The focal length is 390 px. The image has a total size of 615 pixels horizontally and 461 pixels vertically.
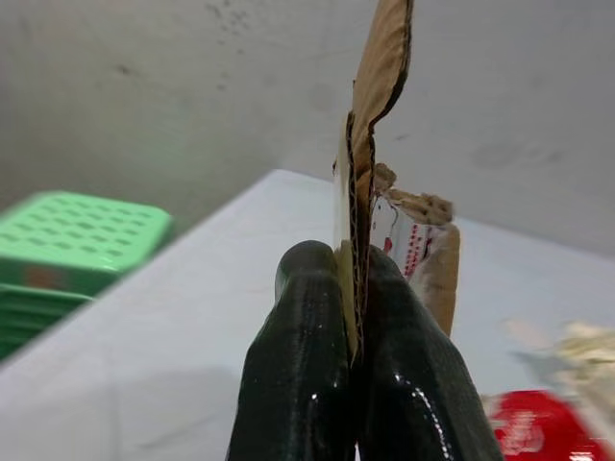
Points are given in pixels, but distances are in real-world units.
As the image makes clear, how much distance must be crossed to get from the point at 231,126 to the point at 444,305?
73.8cm

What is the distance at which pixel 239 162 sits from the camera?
861mm

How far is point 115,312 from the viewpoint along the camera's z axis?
0.987 ft

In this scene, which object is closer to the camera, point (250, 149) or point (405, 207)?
point (405, 207)

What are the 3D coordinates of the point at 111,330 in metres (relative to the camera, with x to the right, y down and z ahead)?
(-0.146, 0.074, 0.282)

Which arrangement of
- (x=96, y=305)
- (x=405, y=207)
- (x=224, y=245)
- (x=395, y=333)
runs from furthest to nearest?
(x=224, y=245), (x=96, y=305), (x=405, y=207), (x=395, y=333)

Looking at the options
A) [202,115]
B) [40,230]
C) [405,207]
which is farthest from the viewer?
[202,115]

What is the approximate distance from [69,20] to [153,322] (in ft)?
2.691

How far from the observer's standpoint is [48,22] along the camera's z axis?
82.0 centimetres

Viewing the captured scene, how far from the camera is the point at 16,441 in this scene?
19.9cm

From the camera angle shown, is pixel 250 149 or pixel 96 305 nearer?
pixel 96 305

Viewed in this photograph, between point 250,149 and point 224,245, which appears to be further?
point 250,149

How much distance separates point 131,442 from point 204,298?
14.4 cm

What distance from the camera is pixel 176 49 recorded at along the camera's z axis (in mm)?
808

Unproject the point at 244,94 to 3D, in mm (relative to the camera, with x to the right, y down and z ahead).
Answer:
(-143, -285, 823)

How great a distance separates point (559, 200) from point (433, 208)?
85.0cm

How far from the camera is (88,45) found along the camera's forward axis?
0.823 m

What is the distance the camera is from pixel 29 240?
2.033 feet

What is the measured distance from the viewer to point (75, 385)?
23.4 centimetres

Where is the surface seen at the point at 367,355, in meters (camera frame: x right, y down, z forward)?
(0.009, 0.020, 0.062)

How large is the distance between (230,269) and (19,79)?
2.709ft

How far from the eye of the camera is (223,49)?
80.4cm

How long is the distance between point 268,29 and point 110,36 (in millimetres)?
334
